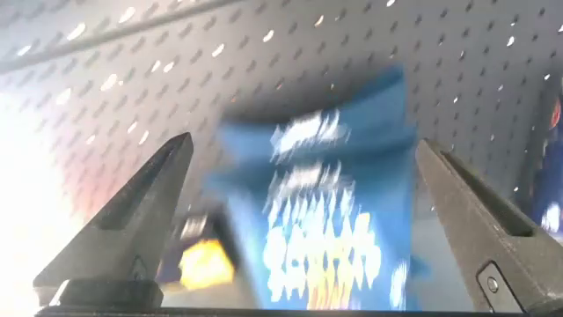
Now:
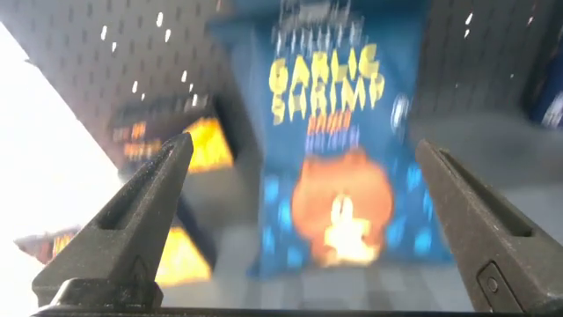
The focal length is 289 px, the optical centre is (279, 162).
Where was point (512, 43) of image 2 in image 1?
[498, 153]
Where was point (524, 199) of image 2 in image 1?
out of view
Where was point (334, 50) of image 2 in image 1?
[329, 221]
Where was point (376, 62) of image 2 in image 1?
[372, 233]
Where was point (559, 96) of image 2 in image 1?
[551, 208]
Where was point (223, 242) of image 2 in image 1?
out of view
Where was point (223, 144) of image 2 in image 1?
[223, 261]
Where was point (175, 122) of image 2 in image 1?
[174, 247]
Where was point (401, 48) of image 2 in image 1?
[394, 212]
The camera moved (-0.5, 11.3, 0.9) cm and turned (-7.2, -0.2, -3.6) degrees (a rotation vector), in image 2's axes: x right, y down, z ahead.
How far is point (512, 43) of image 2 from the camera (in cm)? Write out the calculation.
Same point in image 1: (498, 153)
Lens distortion: small
Without the rotation = (498, 153) rotated by (7.2, 0.2, 3.6) degrees = (503, 130)
Parallax in y = 130 − 43 = 87 px
Pixels from centre = 130 − 162 = -32 px
Depth = (focal length × move down − pixels from centre × move ahead) / parallax = (289 × 11.3 − (-32) × 0.9) / 87 = (3265.7 − (-28.8)) / 87 = 3294.5 / 87 = 37.9 cm
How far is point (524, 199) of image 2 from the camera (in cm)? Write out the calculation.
Same point in image 1: out of view, so can't triangulate
Depth by eye ≈ 31.2 cm
